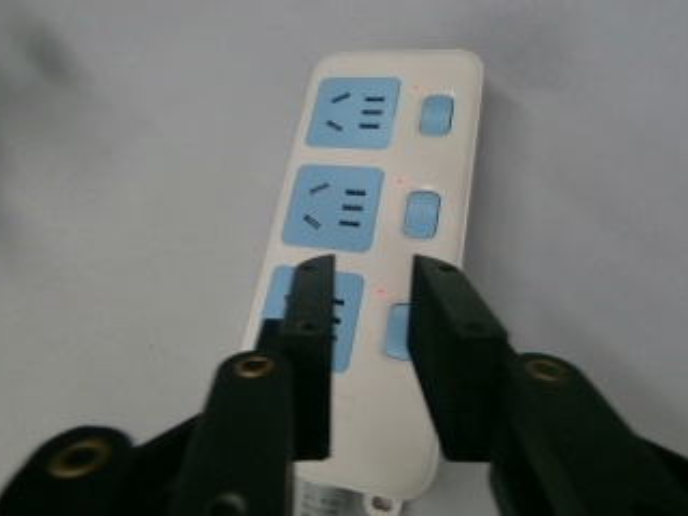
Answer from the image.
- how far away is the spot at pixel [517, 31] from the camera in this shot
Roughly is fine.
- 22 cm.
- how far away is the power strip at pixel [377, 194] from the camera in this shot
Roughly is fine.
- 17 cm.
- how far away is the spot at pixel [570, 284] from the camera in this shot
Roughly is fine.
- 17 cm.
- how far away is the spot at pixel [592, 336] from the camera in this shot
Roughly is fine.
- 16 cm.
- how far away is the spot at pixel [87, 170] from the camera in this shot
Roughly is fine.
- 25 cm.
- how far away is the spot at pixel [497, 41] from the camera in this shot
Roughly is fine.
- 22 cm.
